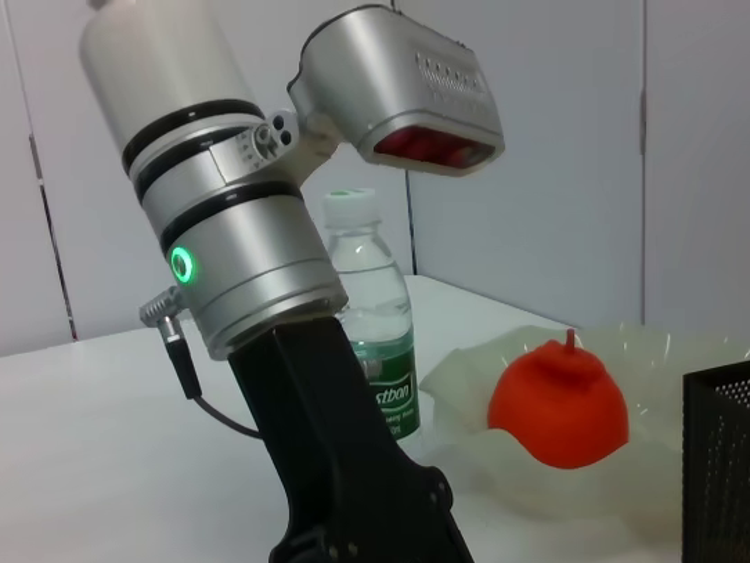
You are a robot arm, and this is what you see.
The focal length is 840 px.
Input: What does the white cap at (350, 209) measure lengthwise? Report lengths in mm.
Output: About 30 mm.
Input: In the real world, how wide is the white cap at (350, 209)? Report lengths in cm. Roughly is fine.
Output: About 2 cm.
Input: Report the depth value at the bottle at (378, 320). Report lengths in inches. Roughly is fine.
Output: About 19 in.
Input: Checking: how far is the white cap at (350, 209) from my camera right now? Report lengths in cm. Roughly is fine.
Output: About 48 cm.
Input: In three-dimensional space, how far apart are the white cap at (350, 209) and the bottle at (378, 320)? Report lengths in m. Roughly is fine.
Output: About 0.07 m.
